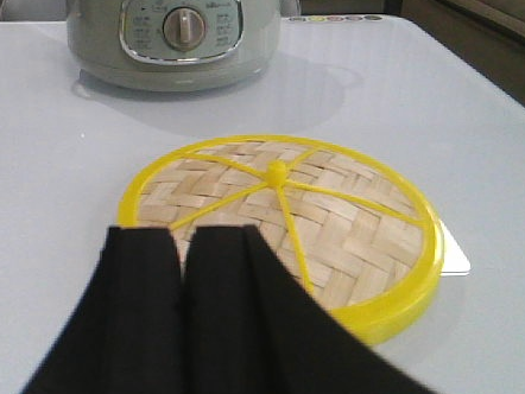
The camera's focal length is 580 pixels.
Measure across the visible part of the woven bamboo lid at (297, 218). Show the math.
Physical size ≈ 21.3 cm
Endpoints: (160, 159), (437, 279)
Apparent size = √((437 − 160)² + (279 − 159)²) = 302 px
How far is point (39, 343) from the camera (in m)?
0.33
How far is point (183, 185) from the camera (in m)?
0.42
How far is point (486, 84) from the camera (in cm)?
65.3
